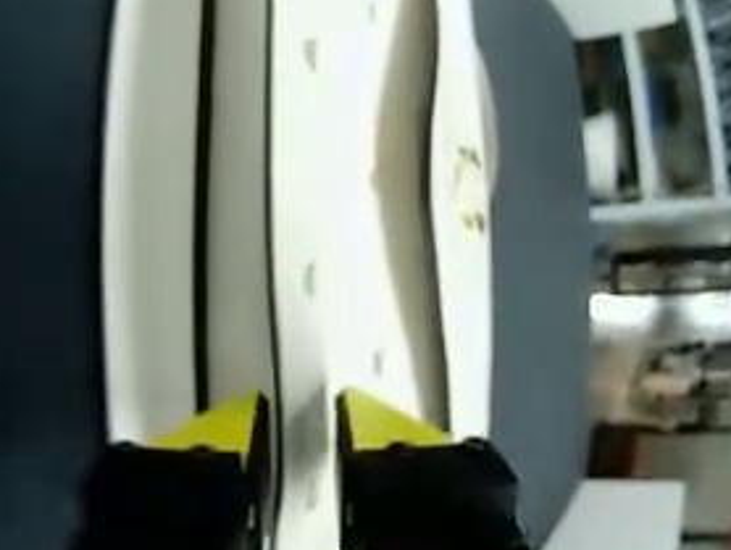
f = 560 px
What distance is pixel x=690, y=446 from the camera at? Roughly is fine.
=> Maybe 339 cm.
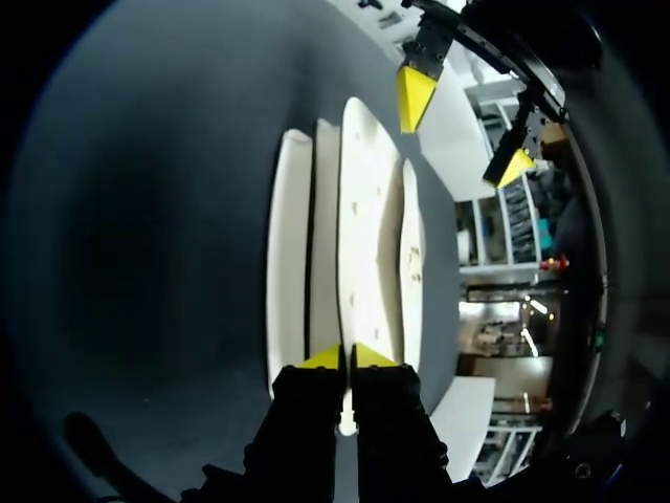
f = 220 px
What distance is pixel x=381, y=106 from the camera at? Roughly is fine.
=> Maybe 29 cm.
